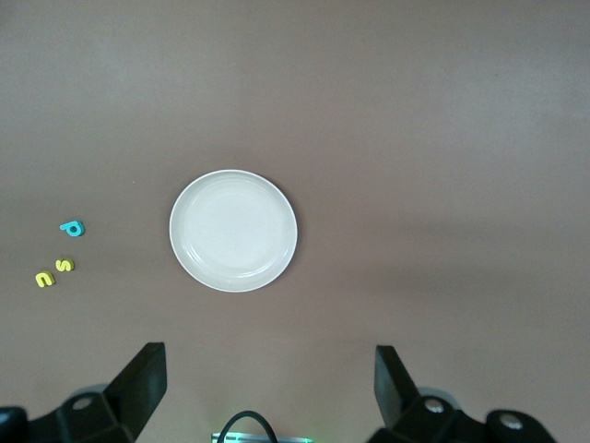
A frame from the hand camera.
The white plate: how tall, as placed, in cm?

It stands 1.7 cm high.

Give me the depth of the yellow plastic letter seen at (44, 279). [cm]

I'd say 59.5 cm.

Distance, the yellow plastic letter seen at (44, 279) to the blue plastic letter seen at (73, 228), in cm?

Roughly 10.7 cm in a straight line.

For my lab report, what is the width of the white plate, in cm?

Looks like 19.9 cm.

